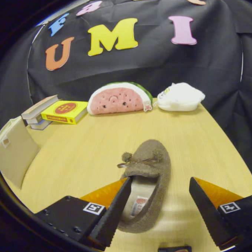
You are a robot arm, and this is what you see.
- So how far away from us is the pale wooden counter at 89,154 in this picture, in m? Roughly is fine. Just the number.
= 0.35
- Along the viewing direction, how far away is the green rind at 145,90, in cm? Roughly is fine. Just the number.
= 51
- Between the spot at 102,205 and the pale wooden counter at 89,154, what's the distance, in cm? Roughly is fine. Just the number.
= 28
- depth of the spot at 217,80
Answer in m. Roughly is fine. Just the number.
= 0.58
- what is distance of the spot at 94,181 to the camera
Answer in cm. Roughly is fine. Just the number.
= 26
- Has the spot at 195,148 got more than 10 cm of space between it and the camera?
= yes
